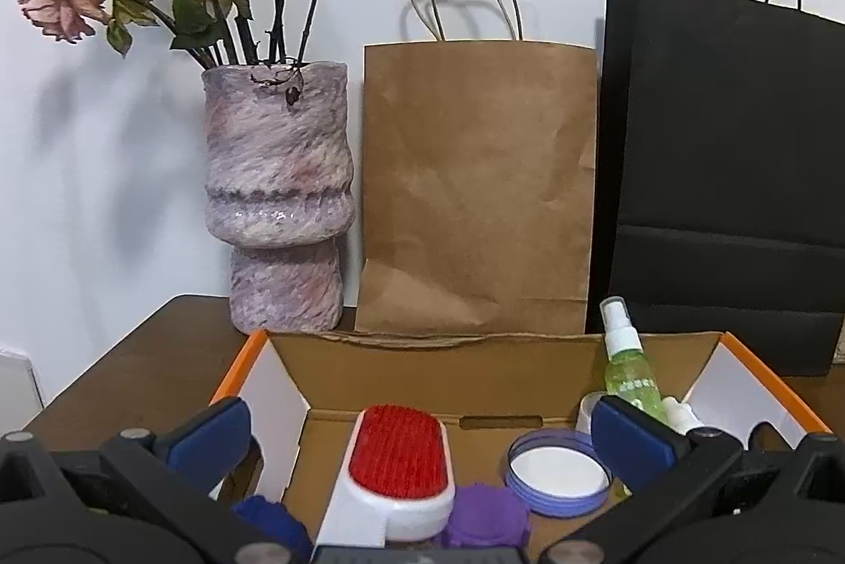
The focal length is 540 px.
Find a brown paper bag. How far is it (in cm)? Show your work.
Location: (479, 144)
Endpoints: (363, 139), (594, 146)
Size in the image = √((594 − 363)² + (146 − 139)²) = 231 px
Physical size ≈ 20.5 cm
Distance from the camera = focal length × physical size / size in the image = 540 × 20.5 / 231 = 47.9 cm
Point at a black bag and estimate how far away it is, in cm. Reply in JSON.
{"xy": [737, 125], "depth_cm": 36.2}
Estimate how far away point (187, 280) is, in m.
0.589
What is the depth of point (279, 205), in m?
0.412
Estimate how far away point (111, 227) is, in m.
0.578
